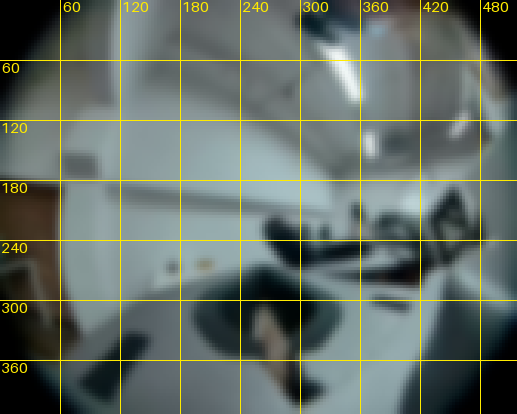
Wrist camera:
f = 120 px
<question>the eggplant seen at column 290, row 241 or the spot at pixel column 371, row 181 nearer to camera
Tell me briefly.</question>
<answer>The eggplant seen at column 290, row 241 is closest.</answer>
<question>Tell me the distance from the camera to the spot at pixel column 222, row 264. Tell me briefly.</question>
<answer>Roughly 1.38 m.</answer>
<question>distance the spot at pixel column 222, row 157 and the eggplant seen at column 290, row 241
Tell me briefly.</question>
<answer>I'd say 1.57 m.</answer>
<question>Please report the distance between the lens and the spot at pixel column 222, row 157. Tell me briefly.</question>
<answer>It's about 1.46 m away.</answer>
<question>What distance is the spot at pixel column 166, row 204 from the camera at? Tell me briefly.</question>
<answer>1.10 m or so.</answer>
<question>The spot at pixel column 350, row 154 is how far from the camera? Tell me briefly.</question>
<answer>Roughly 3.49 m.</answer>
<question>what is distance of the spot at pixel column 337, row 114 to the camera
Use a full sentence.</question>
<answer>The camera is 2.12 m from the spot at pixel column 337, row 114.</answer>
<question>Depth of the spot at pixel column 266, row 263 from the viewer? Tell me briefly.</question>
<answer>Roughly 1.81 m.</answer>
